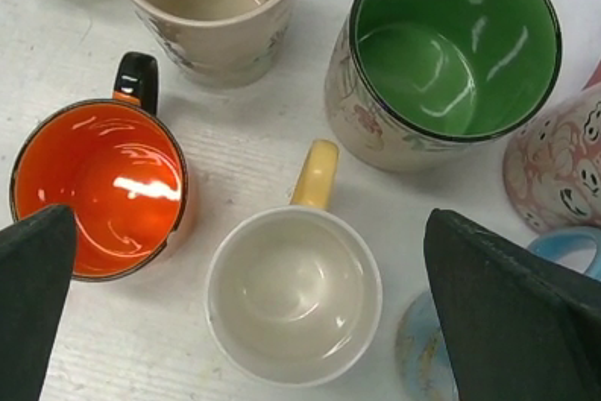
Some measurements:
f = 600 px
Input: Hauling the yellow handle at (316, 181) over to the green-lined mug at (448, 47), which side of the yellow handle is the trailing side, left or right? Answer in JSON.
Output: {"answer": "left"}
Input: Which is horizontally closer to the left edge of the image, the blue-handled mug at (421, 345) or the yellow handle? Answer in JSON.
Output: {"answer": "the yellow handle"}
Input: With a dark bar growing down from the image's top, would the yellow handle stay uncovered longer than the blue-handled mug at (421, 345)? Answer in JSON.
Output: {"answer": "no"}
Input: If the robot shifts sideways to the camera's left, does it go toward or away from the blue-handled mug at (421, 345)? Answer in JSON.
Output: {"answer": "away from"}
